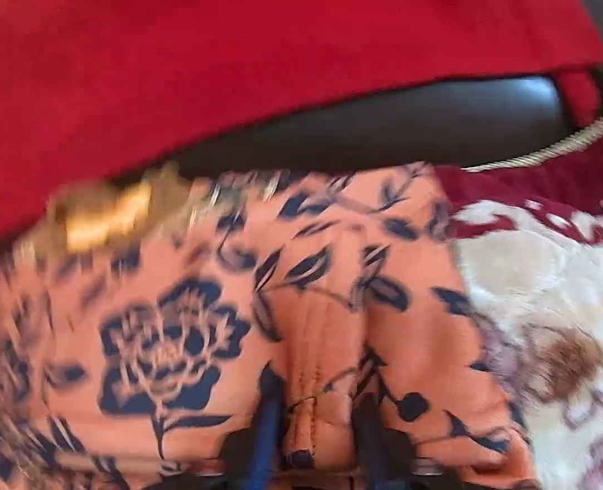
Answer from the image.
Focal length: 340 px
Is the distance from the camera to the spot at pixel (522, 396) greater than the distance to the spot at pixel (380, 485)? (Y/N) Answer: Y
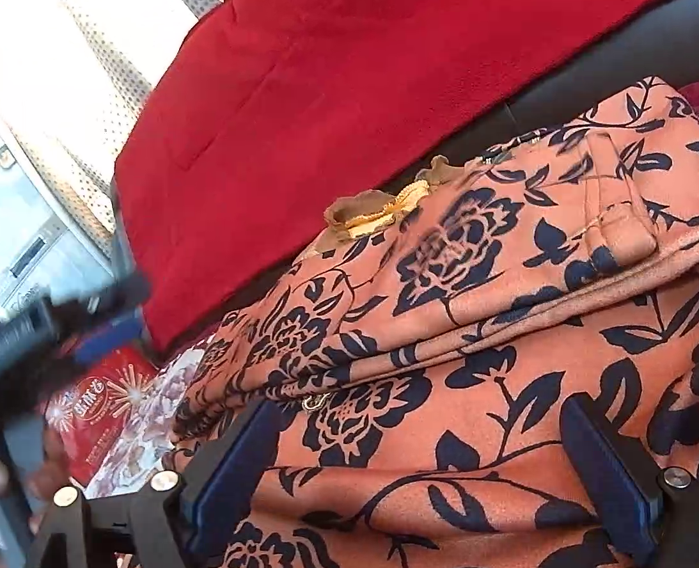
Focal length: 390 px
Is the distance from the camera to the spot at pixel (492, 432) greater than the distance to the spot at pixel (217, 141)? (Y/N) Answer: N
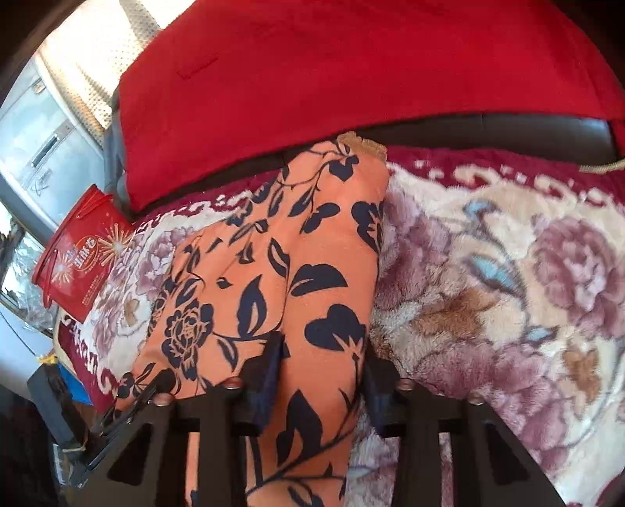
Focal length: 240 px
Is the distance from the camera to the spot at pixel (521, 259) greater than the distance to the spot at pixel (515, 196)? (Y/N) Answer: N
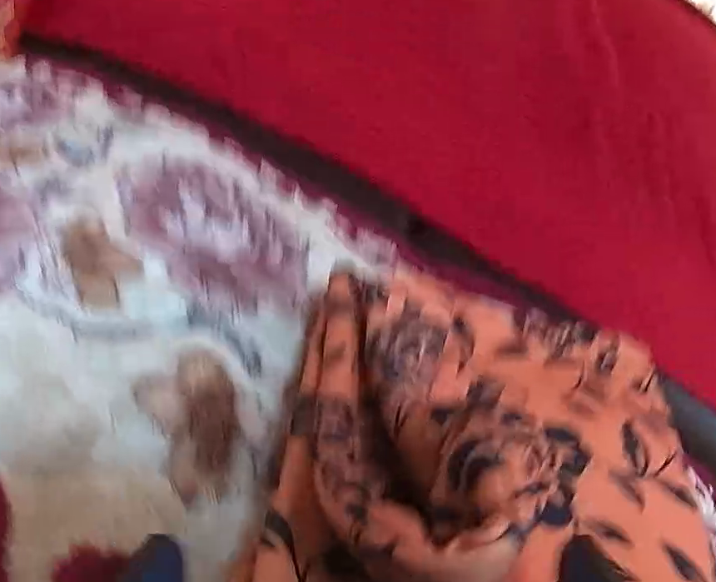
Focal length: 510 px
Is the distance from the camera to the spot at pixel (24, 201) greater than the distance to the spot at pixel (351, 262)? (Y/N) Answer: N
